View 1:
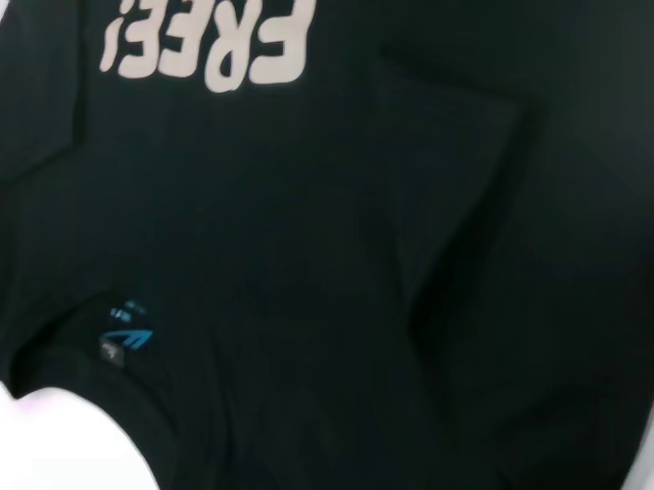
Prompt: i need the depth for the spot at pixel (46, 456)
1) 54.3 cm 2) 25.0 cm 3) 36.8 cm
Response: 3

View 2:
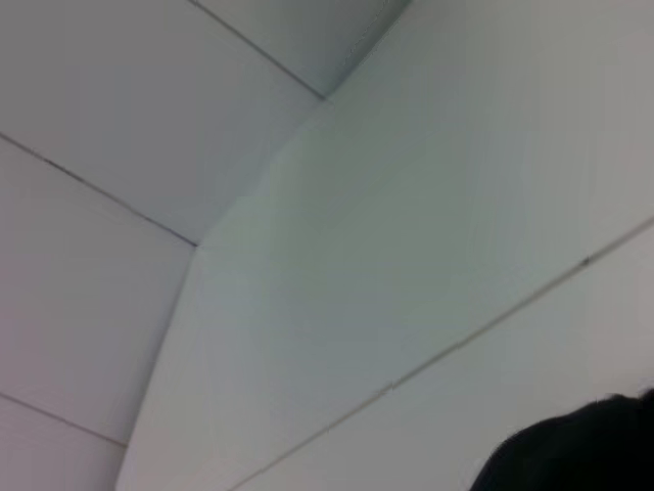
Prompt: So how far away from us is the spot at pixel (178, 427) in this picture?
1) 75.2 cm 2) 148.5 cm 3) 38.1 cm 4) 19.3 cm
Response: 1

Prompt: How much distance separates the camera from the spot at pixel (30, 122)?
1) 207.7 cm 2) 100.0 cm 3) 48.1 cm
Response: 2

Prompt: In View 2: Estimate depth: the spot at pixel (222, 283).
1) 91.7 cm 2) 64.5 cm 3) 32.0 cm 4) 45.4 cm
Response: 1

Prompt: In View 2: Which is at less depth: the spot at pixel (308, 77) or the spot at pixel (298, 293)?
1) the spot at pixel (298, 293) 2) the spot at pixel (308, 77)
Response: 1

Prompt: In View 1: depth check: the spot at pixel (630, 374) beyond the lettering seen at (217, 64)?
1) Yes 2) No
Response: 2

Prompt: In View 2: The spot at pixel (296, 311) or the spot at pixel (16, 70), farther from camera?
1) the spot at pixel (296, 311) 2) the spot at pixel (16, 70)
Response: 2

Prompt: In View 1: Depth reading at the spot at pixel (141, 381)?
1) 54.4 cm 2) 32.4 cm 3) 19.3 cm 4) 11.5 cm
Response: 2

